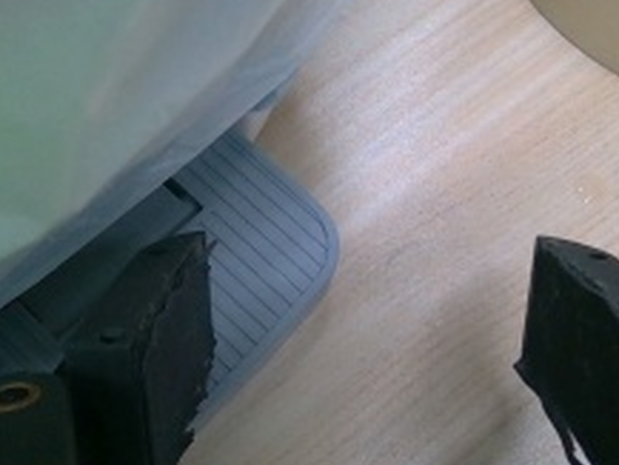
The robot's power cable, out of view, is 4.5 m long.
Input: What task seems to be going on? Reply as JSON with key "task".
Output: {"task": "moving the gripper near a grey ribbed plastic part"}
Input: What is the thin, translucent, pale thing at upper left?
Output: Apparently a plastic bag or liner
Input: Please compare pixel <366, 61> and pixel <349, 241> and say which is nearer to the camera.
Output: pixel <349, 241>
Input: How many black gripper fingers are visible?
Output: There are two black gripper fingers visible.
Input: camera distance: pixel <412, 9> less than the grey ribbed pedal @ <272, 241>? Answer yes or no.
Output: No
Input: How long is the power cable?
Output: The power cable is 4.5 m long.
